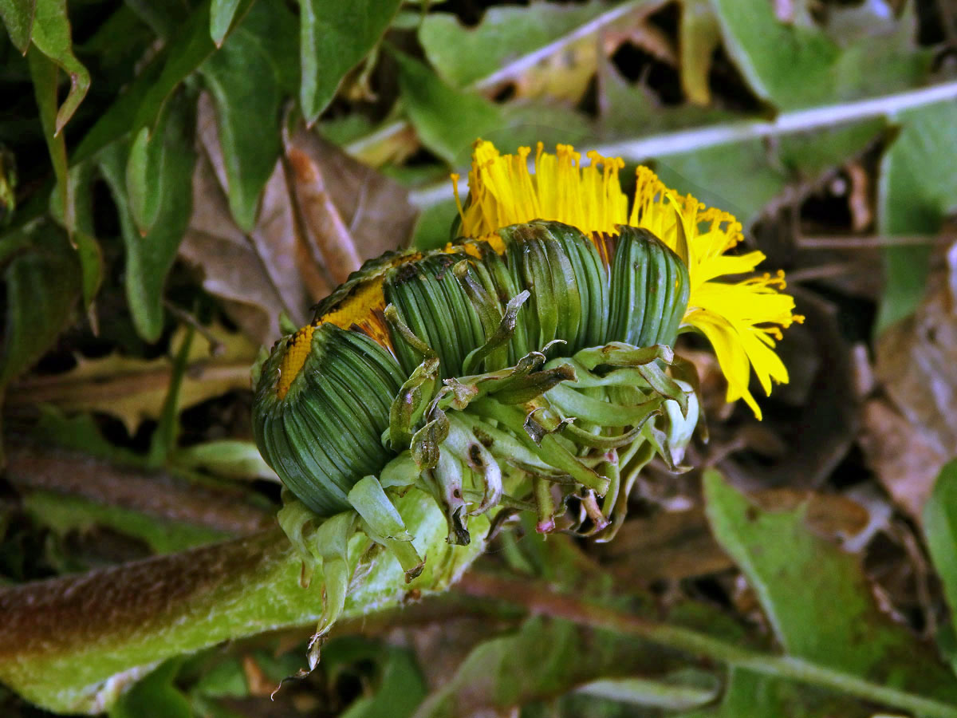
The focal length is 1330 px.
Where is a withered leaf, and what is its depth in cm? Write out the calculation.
Position in the image: (289, 229)
Endpoints: (186, 259), (406, 192)
Apparent span = √((406 − 186)² + (259 − 192)²) = 230 px
Actual span ≈ 2.7 cm
Distance = focal length × actual span ÷ apparent span = 1330 × 2.7 ÷ 230 = 15.6 cm
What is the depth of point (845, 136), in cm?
20.4
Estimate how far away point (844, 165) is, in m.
0.210
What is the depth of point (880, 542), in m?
0.208
